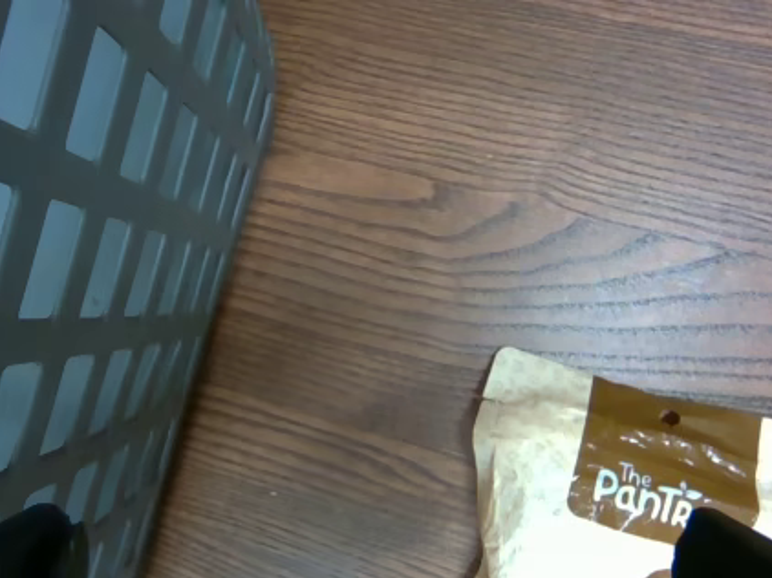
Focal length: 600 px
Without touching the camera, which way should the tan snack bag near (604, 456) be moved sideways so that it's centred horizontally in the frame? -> Left
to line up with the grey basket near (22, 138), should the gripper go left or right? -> Left
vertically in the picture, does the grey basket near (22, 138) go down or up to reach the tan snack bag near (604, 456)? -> Down
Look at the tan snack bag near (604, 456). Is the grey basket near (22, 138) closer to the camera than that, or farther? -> Closer
